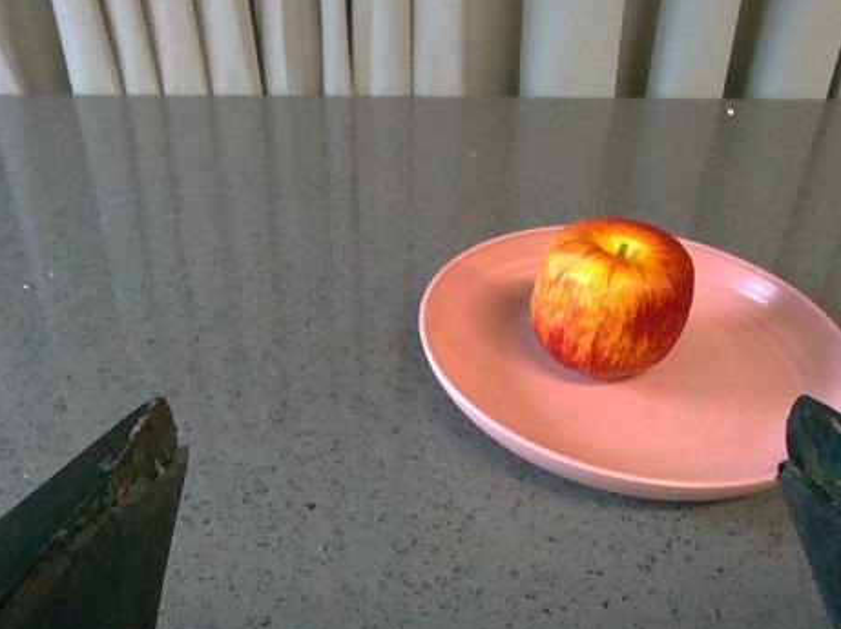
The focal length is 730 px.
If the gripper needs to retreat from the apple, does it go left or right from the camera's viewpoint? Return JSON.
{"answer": "left"}
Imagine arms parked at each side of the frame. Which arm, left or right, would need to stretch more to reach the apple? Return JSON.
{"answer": "left"}
